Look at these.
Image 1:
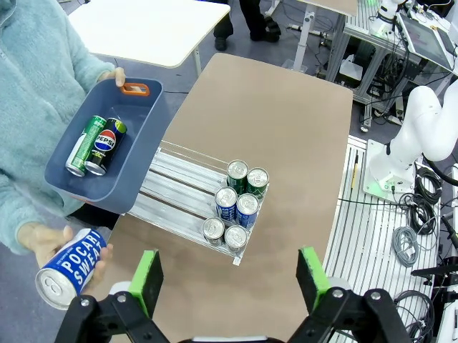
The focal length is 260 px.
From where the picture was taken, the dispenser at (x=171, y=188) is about 0.748 metres away.
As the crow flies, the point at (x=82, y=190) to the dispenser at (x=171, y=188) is 0.285 metres.
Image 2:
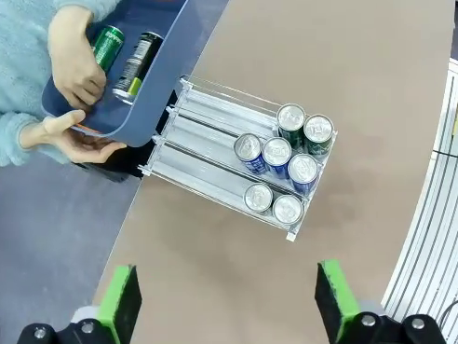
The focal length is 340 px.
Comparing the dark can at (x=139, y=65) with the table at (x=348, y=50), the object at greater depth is the table.
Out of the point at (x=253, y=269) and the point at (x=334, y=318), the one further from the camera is the point at (x=253, y=269).
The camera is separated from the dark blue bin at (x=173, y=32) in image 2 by 0.472 metres.
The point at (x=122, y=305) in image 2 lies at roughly 0.115 metres from the camera.
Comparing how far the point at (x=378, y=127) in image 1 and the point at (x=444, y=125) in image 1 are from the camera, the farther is the point at (x=378, y=127) in image 1.
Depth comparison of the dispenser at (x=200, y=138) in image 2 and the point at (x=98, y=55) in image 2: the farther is the dispenser at (x=200, y=138) in image 2.
